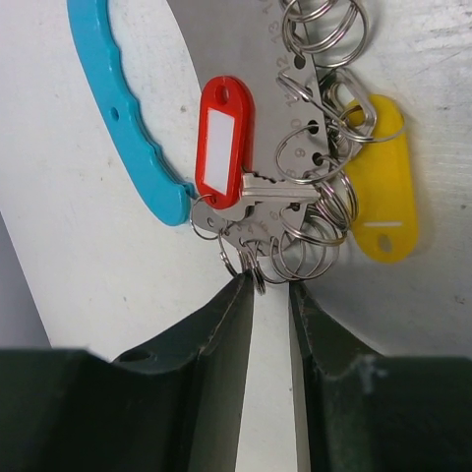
[request] Suppose a pointer is wrongly resting on the red tag at (226, 113) instead of the yellow tag at (385, 225). To fix it, should it slide left or right in the picture?
[reply] Right.
[request] If the photo is rotated 90 degrees clockwise, which ends up farther left: the red tag at (226, 113) or the yellow tag at (385, 225)?
[reply] The yellow tag.
[request] If the two objects switched spots, which would shift right in the camera's view, the yellow tag at (385, 225) or the red tag at (226, 113)?
[reply] The red tag.
[request] In a top-to-bottom list of what's in the photo, would the small silver key at (259, 191) be placed ahead of the red tag at (226, 113)?
[reply] No.
